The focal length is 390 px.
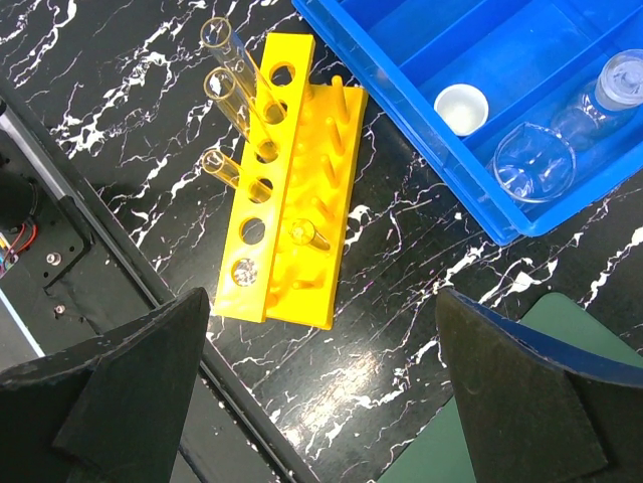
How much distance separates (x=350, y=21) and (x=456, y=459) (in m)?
0.373

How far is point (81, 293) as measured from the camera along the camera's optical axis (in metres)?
0.415

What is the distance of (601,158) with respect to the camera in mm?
343

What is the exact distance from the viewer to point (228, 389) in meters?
0.381

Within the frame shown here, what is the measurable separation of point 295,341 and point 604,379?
0.324 metres

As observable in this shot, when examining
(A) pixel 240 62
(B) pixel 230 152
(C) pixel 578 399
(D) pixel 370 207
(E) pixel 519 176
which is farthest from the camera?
(B) pixel 230 152

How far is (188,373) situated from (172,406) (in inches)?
0.56

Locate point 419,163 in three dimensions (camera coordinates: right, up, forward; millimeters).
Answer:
(90, 78, 375)

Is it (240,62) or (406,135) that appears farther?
(406,135)

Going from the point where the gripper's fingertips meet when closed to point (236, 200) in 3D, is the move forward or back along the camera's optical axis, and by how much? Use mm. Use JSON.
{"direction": "forward", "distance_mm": 152}

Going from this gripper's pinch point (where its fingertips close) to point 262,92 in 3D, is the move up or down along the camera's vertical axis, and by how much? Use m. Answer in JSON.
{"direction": "up", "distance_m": 0.128}

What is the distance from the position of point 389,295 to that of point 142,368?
0.288 metres

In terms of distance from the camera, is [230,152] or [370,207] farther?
[230,152]

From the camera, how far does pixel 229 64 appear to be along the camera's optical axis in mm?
233

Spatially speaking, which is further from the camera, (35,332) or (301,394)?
(35,332)

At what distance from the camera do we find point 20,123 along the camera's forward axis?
0.460 metres

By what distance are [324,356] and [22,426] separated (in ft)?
1.053

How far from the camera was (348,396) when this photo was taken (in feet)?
1.175

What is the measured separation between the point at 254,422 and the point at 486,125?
13.09 inches

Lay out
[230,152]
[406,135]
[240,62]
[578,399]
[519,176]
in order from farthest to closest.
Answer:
[230,152] > [406,135] > [519,176] > [240,62] > [578,399]

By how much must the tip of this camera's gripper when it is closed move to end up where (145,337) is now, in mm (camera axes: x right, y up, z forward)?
(-43, -3, -52)

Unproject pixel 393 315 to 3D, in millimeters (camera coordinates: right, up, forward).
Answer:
(62, -64, 361)

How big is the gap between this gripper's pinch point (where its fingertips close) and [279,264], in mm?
210

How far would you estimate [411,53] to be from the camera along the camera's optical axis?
0.386m

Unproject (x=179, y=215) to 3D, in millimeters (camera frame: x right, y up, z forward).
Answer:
(-153, 31, 411)

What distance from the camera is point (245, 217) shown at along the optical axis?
30.0 centimetres

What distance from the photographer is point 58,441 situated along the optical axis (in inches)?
2.58
